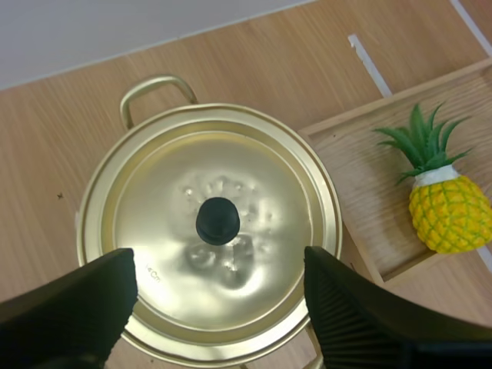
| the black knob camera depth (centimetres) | 17 |
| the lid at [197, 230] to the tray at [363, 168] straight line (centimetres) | 19 |
